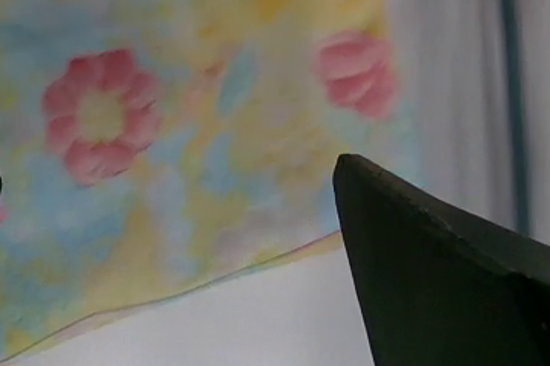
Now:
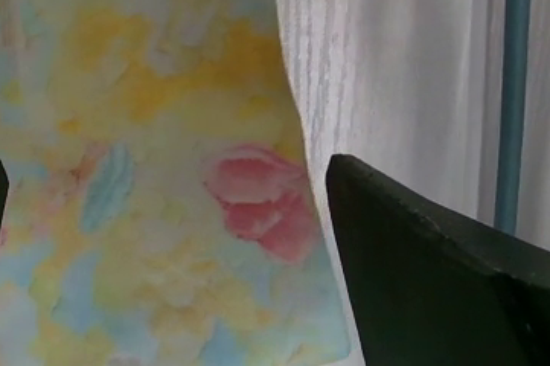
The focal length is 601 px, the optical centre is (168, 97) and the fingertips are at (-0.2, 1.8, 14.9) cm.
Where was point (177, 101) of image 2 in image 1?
[293, 3]
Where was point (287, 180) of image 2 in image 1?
[375, 54]
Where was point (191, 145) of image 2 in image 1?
[302, 37]
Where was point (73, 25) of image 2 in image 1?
out of view
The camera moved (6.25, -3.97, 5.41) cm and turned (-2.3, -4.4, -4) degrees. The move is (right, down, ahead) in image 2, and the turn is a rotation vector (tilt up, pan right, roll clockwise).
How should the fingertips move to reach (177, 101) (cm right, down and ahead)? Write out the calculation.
Match in image 1: (293, 3)
Lens distortion: small
Corrected for the turn = (293, 3) rotated by (2.3, 4.4, 4) degrees = (350, -13)
Shift in x = 350 - 177 = 173 px
Pixels from centre = 350 - 168 = 182 px
Depth = (focal length * move right - pixels from centre * move ahead) / shift = (601 * 6.25 - 182 * 5.41) / 173 = (3756.25 - 984.62) / 173 = 2771.63 / 173 = 16.0 cm
Right of the camera = (x - centre x) * depth / focal length = (177 - 168) * 16.0 / 601 = 0.2 cm
Down from the camera = (y - centre y) * depth / focal length = (101 - 97) * 16.0 / 601 = 0.1 cm
Offset = (right, down, depth) - fingertips = (0.2, 0.1, 16.0) - (-0.2, 1.8, 14.9) = (0.4, -1.7, 1.1) cm
Is that point where the fingertips would close? no
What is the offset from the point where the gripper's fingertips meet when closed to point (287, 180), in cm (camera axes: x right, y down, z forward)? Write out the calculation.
Match in image 1: (375, 54)
Lens distortion: small
Corrected for the turn = (375, 54) rotated by (2.3, 4.4, 4) degrees = (432, 45)
Shift in x = 432 - 287 = 145 px
Pixels from centre = 432 - 168 = 264 px
Depth = (focal length * move right - pixels from centre * move ahead) / shift = (601 * 6.25 - 264 * 5.41) / 145 = (3756.25 - 1428.24) / 145 = 2328.01 / 145 = 16.1 cm
Right of the camera = (x - centre x) * depth / focal length = (287 - 168) * 16.1 / 601 = 3.2 cm
Down from the camera = (y - centre y) * depth / focal length = (180 - 97) * 16.1 / 601 = 2.2 cm
Offset = (right, down, depth) - fingertips = (3.2, 2.2, 16.1) - (-0.2, 1.8, 14.9) = (3.4, 0.4, 1.2) cm
Is that point where the fingertips would close? maybe
